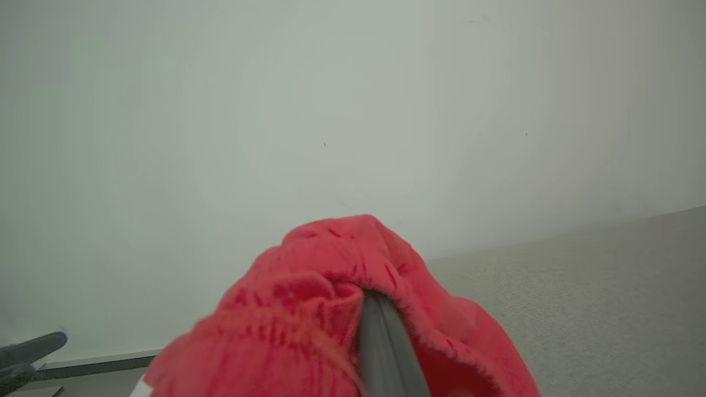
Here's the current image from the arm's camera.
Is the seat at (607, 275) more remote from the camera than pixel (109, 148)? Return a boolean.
False
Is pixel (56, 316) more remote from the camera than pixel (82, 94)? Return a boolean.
True
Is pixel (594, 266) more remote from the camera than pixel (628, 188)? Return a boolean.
False
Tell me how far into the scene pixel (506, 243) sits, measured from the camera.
31.4 inches.
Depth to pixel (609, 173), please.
29.5 inches.
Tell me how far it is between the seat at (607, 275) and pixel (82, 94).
43.3 inches.
